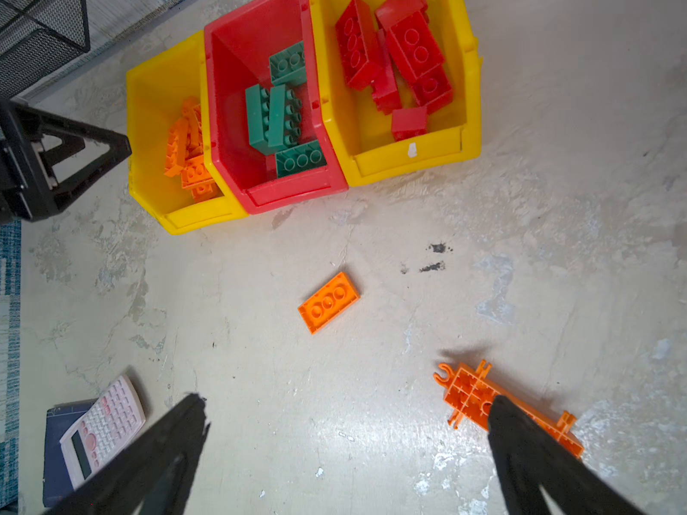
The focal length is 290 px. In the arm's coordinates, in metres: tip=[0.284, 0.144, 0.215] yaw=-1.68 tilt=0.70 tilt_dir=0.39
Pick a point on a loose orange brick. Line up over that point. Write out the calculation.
Loose orange brick: at (329, 301)
Going straight down, the gripper lands at: (421, 337)
Offset right in the picture ≈ -0.092 m
Offset up in the picture ≈ 0.032 m
Picture right, in the arm's axes = (cos(yaw), sin(yaw)) = (cos(-1.68), sin(-1.68)) = (-0.109, -0.994)
Picture up, in the arm's axes = (-sin(yaw), cos(yaw)) = (0.994, -0.109)
Move = offset right × picture right + offset up × picture up = -0.092 × (-0.109, -0.994) + 0.032 × (0.994, -0.109) = (0.042, 0.088) m
Goal = tip + move = (0.284, 0.144) + (0.042, 0.088) = (0.326, 0.232) m
Length of the move = √(0.042² + 0.088²) = 0.098 m
Lined up to begin with (within 0.02 m)? 0.098 ≥ 0.02, so no
